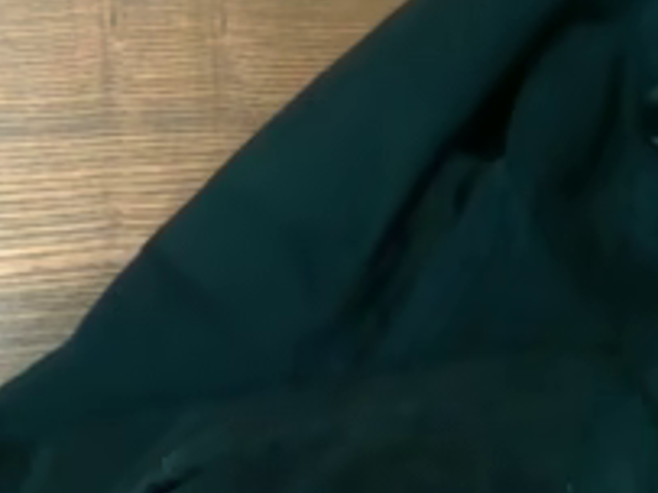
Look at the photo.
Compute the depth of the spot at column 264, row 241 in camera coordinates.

Approx. 33.8 cm.

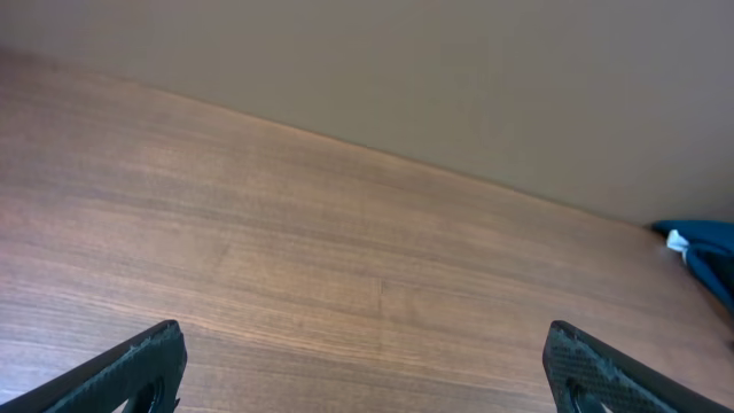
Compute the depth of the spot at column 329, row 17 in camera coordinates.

Approx. 49.6 cm.

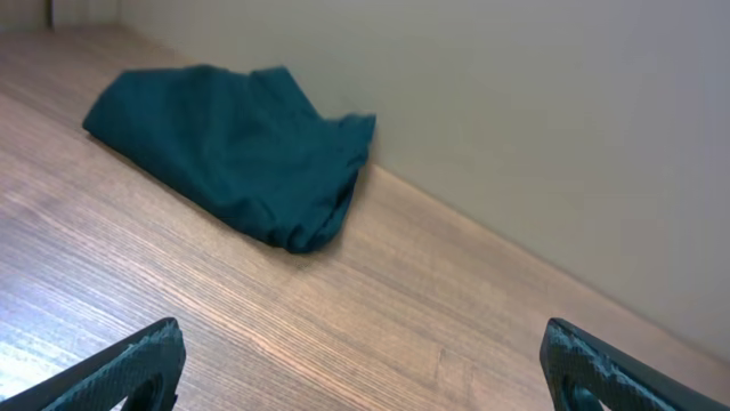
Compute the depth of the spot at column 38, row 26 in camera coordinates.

Approx. 49.1 cm.

